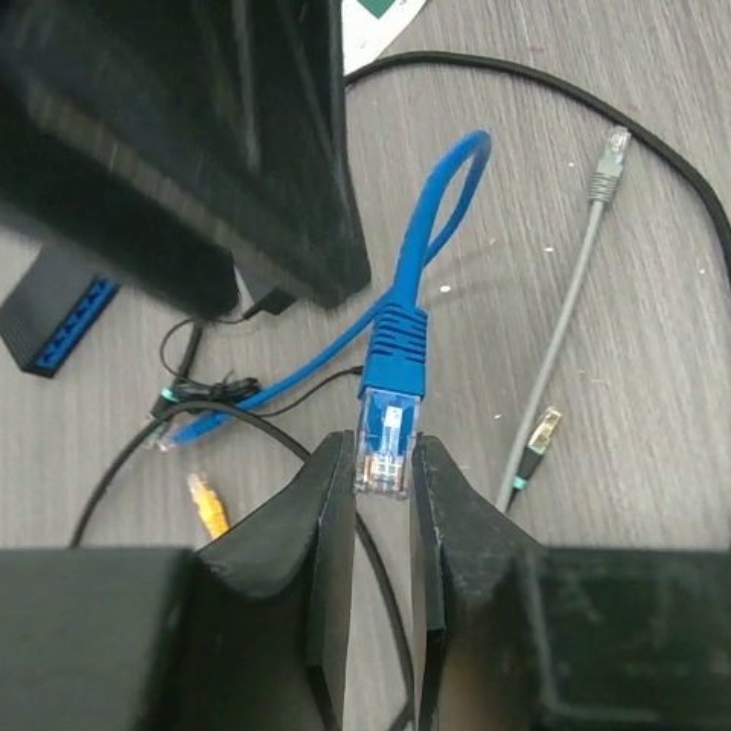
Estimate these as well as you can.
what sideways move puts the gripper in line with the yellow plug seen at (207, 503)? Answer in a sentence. The sideways correction needed to align the end effector with the yellow plug seen at (207, 503) is 10.9 cm to the left.
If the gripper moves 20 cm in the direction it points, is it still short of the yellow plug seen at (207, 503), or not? No.
